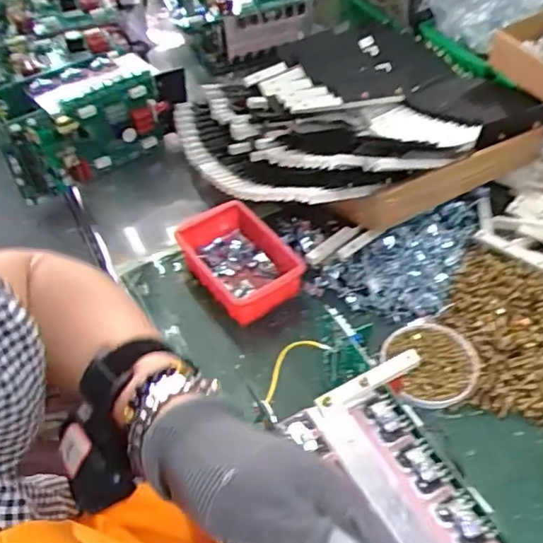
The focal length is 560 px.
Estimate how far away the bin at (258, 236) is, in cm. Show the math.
Opposite edges: (199, 214), (280, 304)
Real size ≈ 14.7 cm
Size in the image = √((280 − 199)² + (304 − 214)²) = 121 px
Distance = focal length × real size ÷ size in the image = 560 × 14.7 ÷ 121 = 68.0 cm
